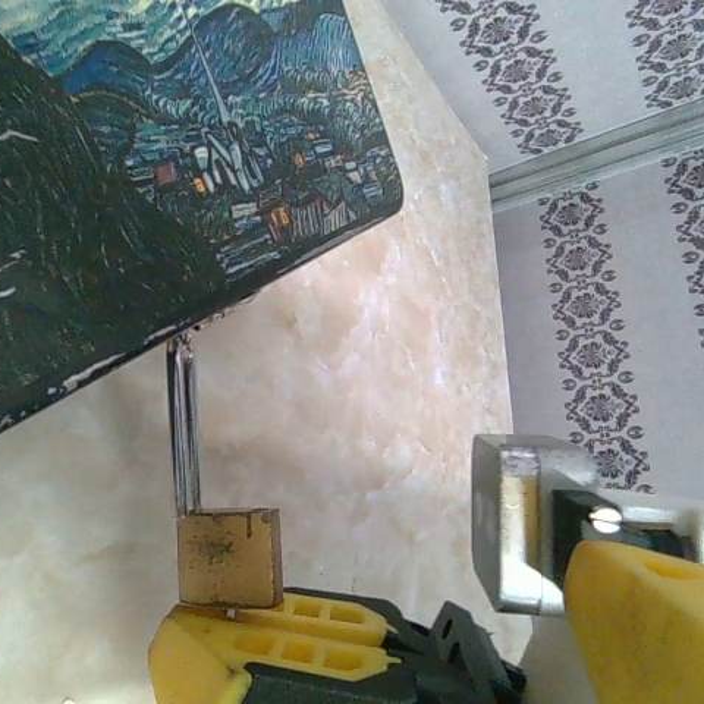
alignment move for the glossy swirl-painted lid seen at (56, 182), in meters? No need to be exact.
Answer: left by 0.04 m, up by 0.05 m
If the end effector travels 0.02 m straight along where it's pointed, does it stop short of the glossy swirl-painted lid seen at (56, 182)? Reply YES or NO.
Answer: YES
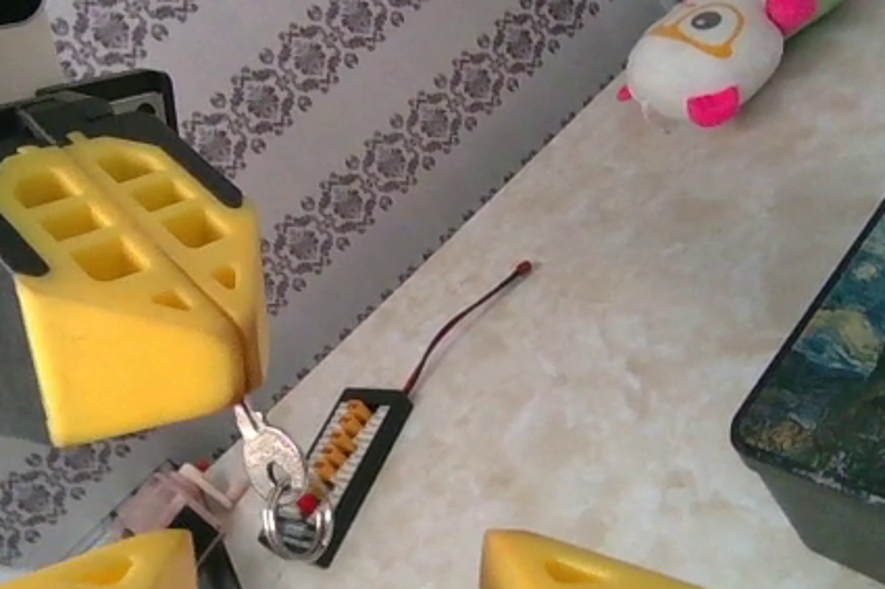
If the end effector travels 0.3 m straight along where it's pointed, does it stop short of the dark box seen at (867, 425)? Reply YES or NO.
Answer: NO
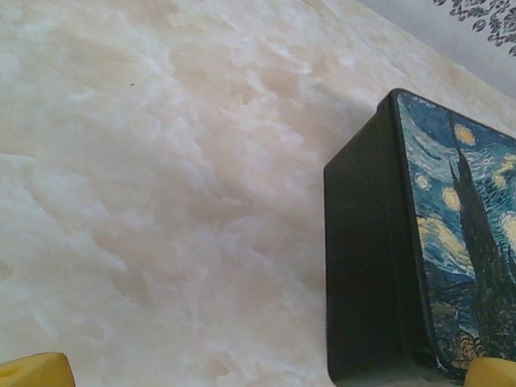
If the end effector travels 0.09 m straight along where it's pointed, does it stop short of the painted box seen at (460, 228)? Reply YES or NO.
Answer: YES
